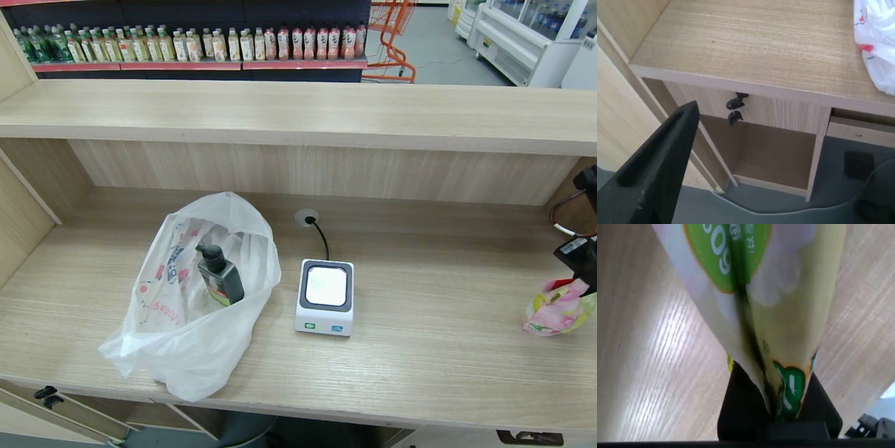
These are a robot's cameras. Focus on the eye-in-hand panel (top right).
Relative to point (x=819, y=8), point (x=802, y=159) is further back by 44 cm.
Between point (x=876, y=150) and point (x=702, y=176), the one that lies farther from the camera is point (x=876, y=150).
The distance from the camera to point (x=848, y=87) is 34 cm.
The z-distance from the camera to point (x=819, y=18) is 42 cm.
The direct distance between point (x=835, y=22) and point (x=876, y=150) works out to 73 cm.
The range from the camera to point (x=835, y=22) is 41 cm.
